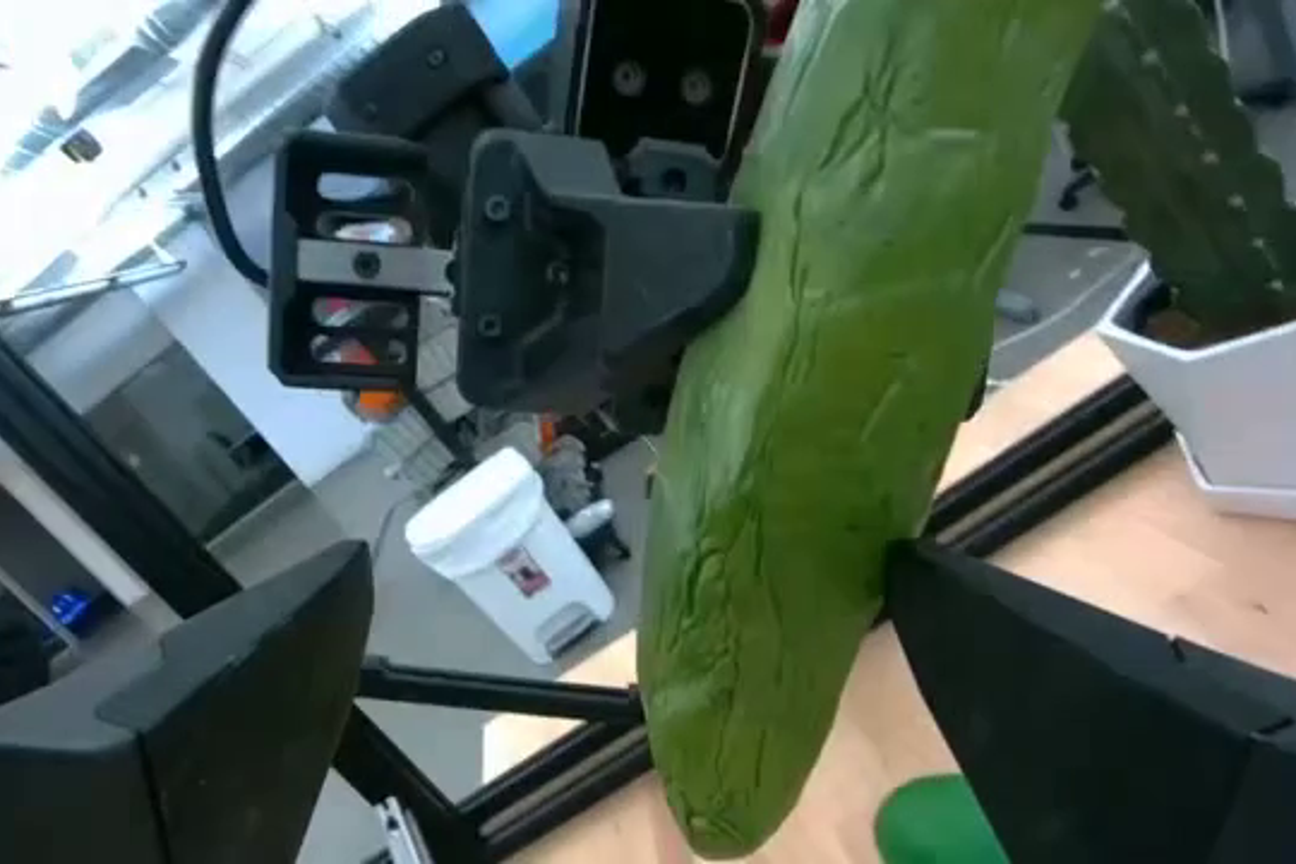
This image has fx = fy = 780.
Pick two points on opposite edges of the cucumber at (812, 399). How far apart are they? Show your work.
True size ≈ 3.9 cm
Edges: (686, 357), (948, 444)
Size in the image = √((948 - 686)² + (444 - 357)²) = 276 px
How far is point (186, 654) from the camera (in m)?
0.071
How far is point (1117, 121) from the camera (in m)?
0.395
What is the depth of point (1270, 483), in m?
0.445
